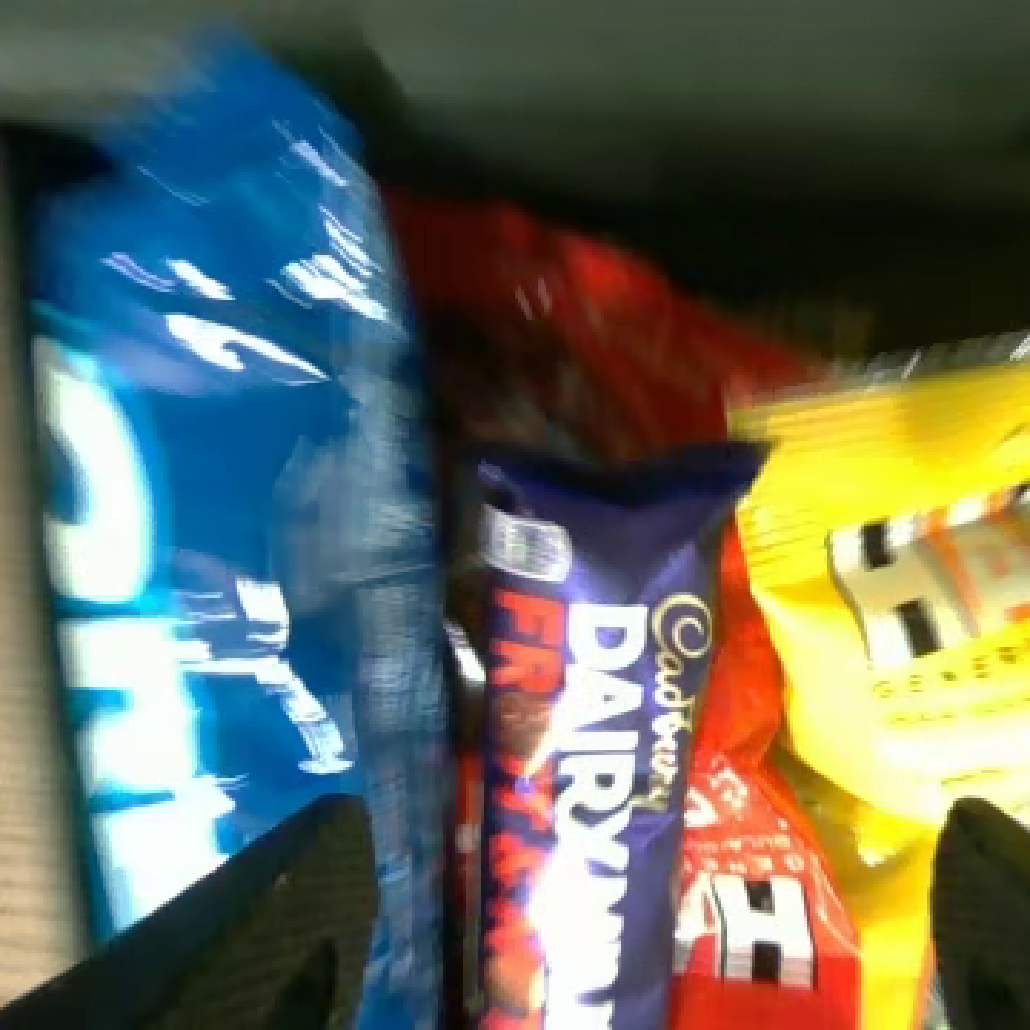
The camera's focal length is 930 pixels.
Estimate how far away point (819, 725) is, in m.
0.147
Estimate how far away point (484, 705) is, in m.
0.131
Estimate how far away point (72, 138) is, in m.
0.101
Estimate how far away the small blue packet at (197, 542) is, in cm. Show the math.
Physical size ≈ 4.5 cm
Edges: (46, 552), (432, 529)
Apparent size = √((432 − 46)² + (552 − 529)²) = 387 px
Distance from the camera = focal length × physical size / apparent size = 930 × 4.5 / 387 = 10.8 cm
